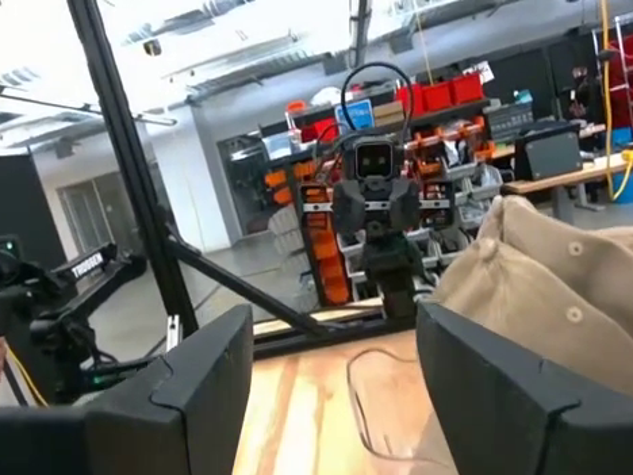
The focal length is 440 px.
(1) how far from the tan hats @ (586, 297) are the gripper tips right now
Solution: It measures 22.3 centimetres.
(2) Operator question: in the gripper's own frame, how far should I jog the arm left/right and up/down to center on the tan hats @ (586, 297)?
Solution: It's 16.6 centimetres right and 6.3 centimetres down in the gripper's frame.
